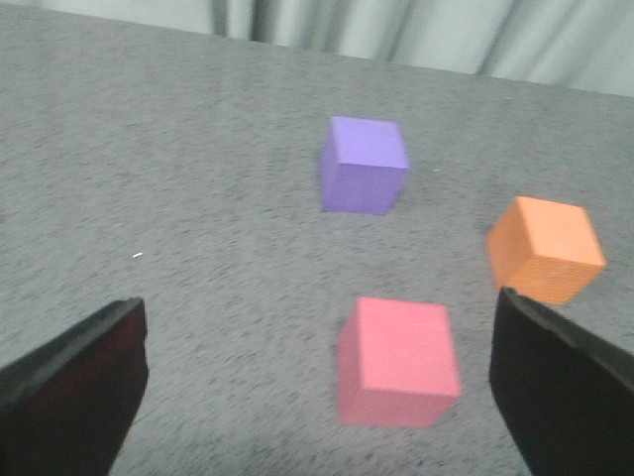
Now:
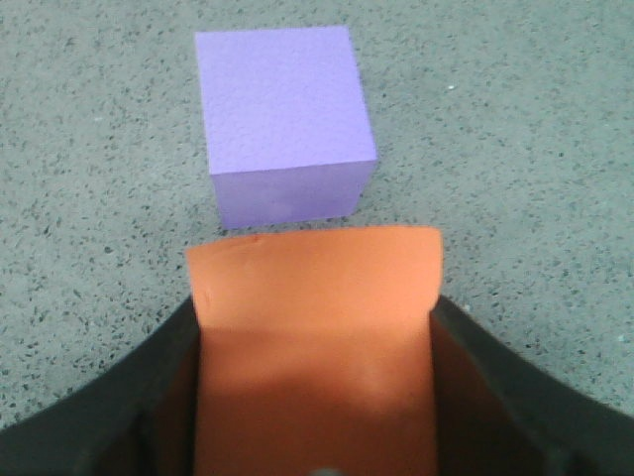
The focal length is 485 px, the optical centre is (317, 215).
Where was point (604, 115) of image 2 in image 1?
[516, 194]
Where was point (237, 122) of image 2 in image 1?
[350, 147]
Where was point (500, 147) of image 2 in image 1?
[462, 199]
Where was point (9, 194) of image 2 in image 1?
[221, 179]
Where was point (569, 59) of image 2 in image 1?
[497, 169]
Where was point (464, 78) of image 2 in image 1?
[443, 168]
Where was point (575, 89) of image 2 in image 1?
[500, 181]
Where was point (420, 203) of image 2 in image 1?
[421, 215]
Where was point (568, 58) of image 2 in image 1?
[497, 168]
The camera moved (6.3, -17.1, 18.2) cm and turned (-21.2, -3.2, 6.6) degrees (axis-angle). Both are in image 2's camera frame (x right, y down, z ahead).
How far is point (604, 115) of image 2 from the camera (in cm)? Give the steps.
Same point in image 1: (516, 194)
Lens distortion: small
Corrected for the turn = (516, 194) rotated by (21.2, 3.2, -6.6) degrees = (556, -29)
Disparity in y = -29 - 115 = -144 px
Pixels from centre = -29 - 215 = -244 px
Depth = (focal length · move down - pixels from centre · move ahead) / disparity = (485 · (-17.1) - (-244) · 18.2) / (-144) = (-8293.5 - (-4440.8)) / (-144) = -3852.7 / (-144) = 26.8 cm
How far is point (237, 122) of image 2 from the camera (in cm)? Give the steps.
Same point in image 1: (350, 147)
Lens distortion: small
Corrected for the turn = (350, 147) rotated by (21.2, 3.2, -6.6) degrees = (363, -62)
Disparity in y = -62 - 122 = -184 px
Pixels from centre = -62 - 215 = -277 px
Depth = (focal length · move down - pixels from centre · move ahead) / disparity = (485 · (-17.1) - (-277) · 18.2) / (-184) = (-8293.5 - (-5041.4)) / (-184) = -3252.1 / (-184) = 17.7 cm
